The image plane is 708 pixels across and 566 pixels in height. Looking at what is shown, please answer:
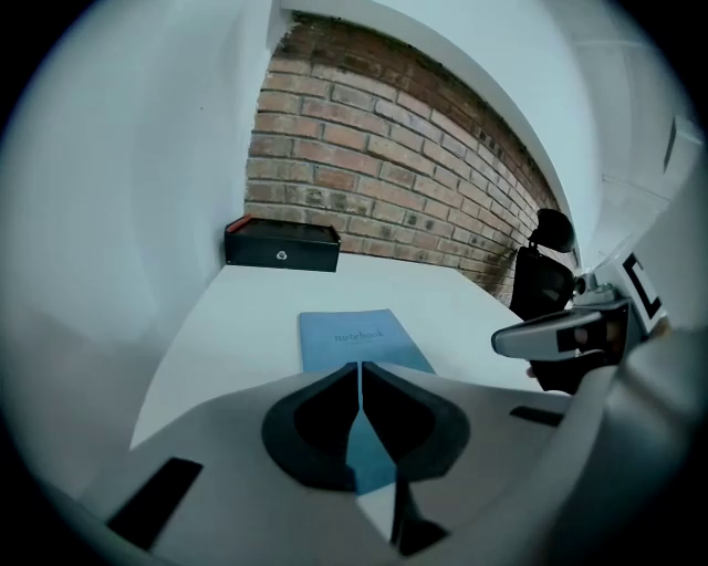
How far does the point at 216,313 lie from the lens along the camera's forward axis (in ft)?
0.632

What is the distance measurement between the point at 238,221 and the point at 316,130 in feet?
0.975

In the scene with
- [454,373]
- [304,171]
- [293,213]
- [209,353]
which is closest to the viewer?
[209,353]

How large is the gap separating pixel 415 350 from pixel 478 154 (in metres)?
0.742

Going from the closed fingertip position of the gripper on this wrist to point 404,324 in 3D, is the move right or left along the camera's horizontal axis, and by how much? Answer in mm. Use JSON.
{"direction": "right", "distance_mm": 74}

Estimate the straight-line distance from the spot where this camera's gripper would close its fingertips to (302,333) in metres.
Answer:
0.120

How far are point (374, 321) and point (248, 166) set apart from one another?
18.44 inches

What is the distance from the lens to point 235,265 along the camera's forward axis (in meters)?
0.307

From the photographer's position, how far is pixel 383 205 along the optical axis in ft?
1.579

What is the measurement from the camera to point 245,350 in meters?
0.163

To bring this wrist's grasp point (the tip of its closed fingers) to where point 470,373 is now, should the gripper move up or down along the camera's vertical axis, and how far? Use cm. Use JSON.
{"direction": "down", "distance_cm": 8.4}

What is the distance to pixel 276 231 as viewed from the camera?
34.1 cm

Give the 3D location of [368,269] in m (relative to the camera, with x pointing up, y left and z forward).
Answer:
(0.032, -0.034, 0.452)

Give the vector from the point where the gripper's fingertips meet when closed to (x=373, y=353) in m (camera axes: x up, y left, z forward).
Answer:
(-0.036, -0.013, 0.087)

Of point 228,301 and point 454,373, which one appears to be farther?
point 228,301

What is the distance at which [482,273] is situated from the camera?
79.7cm

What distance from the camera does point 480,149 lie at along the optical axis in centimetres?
45.4

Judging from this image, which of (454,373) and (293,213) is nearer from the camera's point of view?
(454,373)

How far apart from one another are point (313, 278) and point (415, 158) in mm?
466

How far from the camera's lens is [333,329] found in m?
0.218

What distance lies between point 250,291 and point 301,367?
0.166 metres

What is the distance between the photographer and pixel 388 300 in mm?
334

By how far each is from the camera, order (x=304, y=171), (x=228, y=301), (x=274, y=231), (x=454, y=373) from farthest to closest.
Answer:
(x=304, y=171)
(x=274, y=231)
(x=228, y=301)
(x=454, y=373)

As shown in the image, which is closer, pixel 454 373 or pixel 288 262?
pixel 454 373

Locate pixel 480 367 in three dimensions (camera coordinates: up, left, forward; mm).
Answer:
(-139, -198, 214)

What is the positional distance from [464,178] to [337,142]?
469mm

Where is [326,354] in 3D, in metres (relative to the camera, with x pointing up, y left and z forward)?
(-0.085, 0.034, 0.182)
